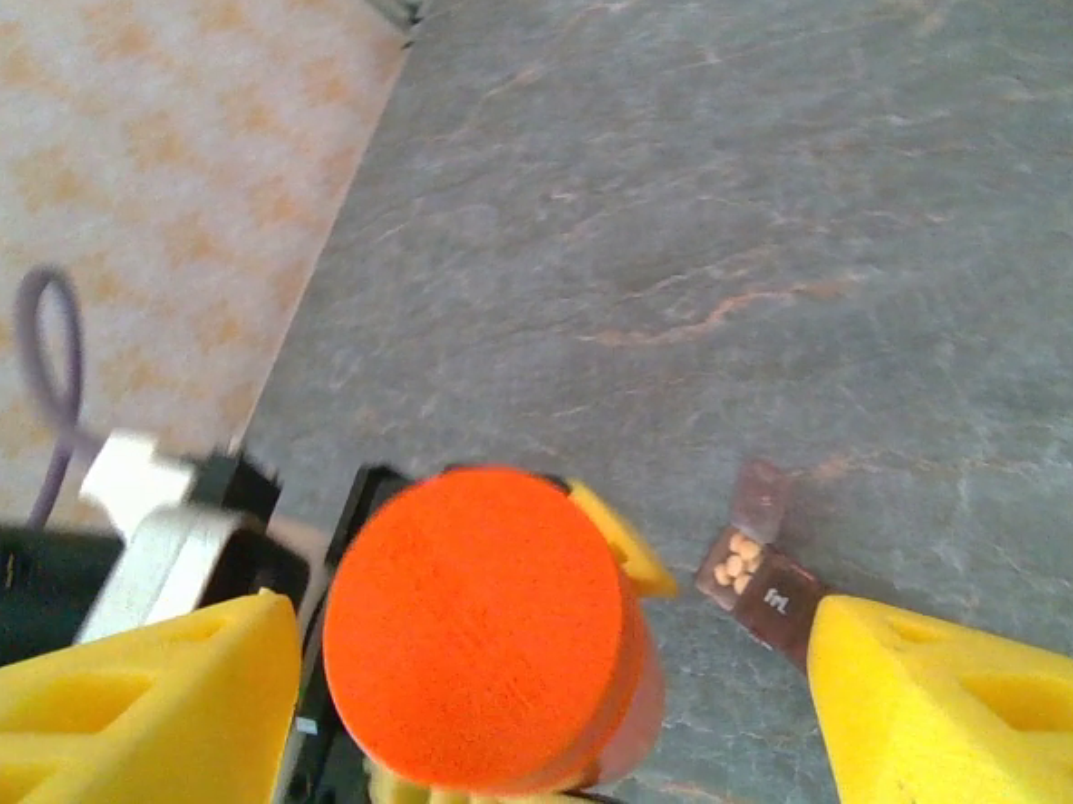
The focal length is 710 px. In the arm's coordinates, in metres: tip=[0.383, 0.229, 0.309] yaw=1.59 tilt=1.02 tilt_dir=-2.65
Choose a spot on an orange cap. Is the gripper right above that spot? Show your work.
Orange cap: pixel (483, 623)
Spot straight below the gripper: (616, 633)
Error right in the picture ≈ -0.018 m
Error up in the picture ≈ 0.002 m
Picture right, in the arm's axes = (cos(yaw), sin(yaw)) = (cos(1.59), sin(1.59)) = (-0.019, 1.000)
Picture up, in the arm's axes = (-sin(yaw), cos(yaw)) = (-1.000, -0.019)
Move = error right × picture right + error up × picture up = -0.018 × (-0.019, 1.000) + 0.002 × (-1.000, -0.019) = (-0.002, -0.018) m
Target = tip + move = (0.383, 0.229) + (-0.002, -0.018) = (0.381, 0.211) m
Distance to move = √((-0.002)² + (-0.018)²) = 0.018 m
Lined up (within 0.02 m)? 0.018 < 0.02, so yes
